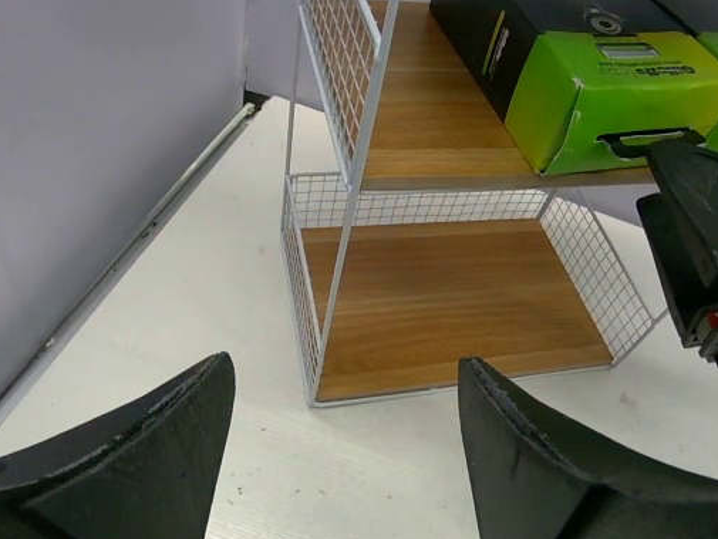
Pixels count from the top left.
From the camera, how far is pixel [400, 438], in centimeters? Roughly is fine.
46 cm
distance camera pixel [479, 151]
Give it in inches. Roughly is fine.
12 in
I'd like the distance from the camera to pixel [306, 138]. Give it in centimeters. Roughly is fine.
68 cm
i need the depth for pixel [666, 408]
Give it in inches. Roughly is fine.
20 in
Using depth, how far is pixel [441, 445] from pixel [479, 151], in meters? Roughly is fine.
0.26 m
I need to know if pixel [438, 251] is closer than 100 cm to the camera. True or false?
true
